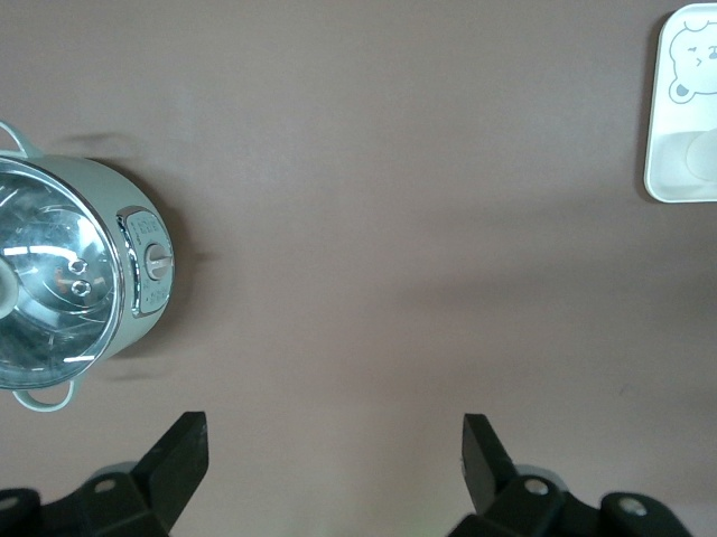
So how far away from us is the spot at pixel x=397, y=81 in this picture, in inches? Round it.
The camera is 20 in from the spot at pixel x=397, y=81.
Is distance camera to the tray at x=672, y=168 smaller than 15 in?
No
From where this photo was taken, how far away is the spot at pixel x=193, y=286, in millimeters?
Roughly 570 mm.
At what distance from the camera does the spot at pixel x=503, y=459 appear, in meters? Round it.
It's about 0.12 m away.
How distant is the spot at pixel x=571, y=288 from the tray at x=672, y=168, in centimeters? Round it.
Roughly 19 cm in a straight line.
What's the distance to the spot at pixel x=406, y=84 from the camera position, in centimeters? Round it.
Roughly 52 cm from the viewpoint.
